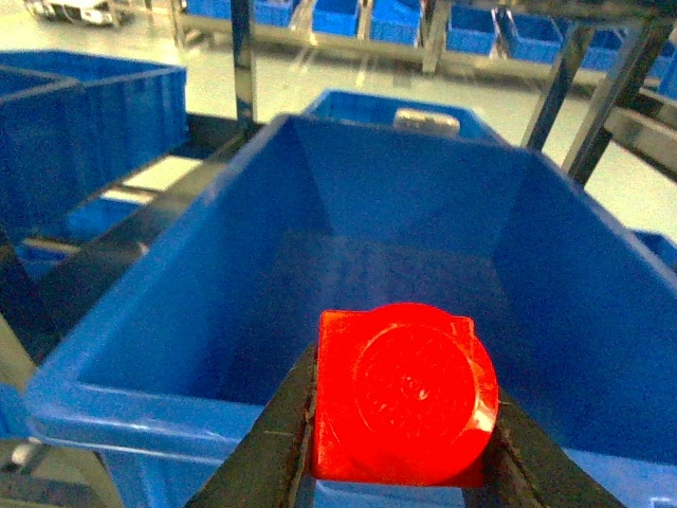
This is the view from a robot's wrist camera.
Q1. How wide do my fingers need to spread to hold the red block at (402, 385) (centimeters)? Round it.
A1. 3 centimeters

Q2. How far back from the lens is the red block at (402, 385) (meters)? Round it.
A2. 0.07 meters

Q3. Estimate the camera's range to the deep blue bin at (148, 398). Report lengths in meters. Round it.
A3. 0.16 meters

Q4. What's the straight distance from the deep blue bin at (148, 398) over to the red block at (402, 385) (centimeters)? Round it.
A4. 13 centimeters

